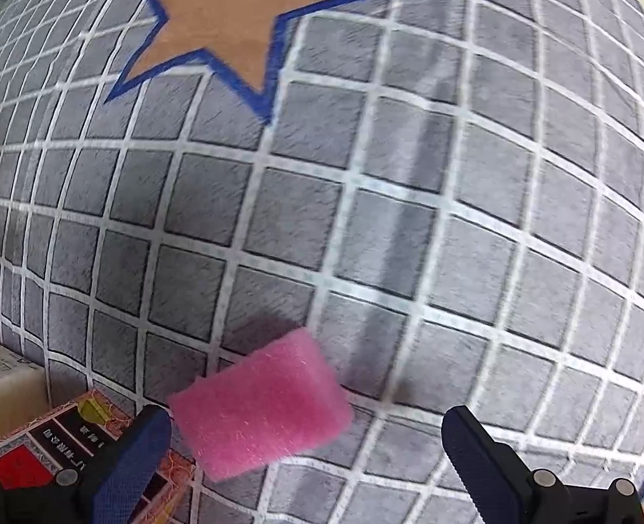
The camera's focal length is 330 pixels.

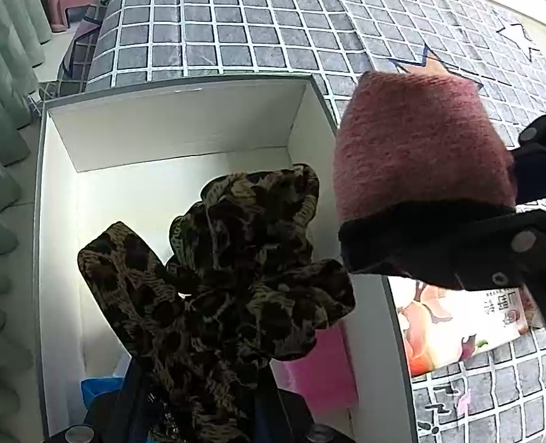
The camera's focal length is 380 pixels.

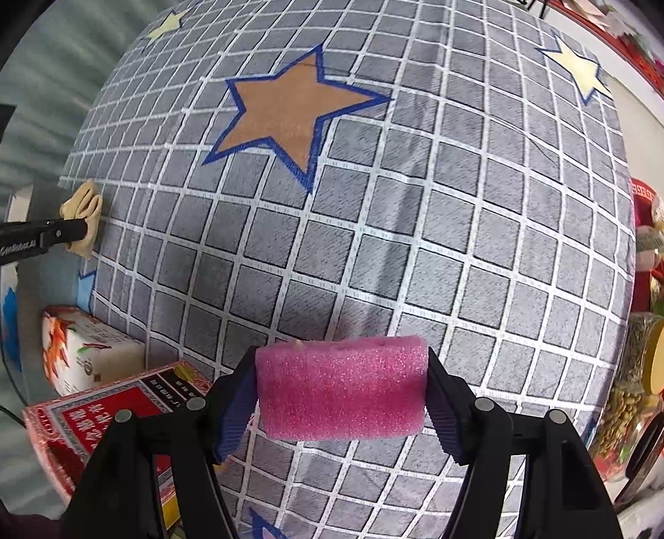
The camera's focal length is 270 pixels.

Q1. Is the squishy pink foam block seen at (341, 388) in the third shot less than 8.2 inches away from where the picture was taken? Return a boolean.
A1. True

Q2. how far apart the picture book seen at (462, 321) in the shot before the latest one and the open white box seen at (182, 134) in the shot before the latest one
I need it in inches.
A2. 10.5 inches.

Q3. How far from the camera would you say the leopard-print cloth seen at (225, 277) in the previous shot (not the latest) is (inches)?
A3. 3.9 inches.

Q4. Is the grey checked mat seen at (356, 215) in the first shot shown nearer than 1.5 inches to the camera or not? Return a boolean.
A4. False

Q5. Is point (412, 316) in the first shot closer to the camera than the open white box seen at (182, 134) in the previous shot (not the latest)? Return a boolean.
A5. True

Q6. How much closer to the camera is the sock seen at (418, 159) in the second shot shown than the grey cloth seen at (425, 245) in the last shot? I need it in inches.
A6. 2.7 inches.

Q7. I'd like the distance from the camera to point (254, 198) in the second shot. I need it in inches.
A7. 3.7 inches.

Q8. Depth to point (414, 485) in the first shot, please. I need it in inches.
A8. 3.4 inches.

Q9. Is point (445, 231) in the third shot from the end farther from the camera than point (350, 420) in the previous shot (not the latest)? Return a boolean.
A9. False

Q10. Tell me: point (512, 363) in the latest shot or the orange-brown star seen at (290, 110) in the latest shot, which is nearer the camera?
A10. Point (512, 363) in the latest shot.

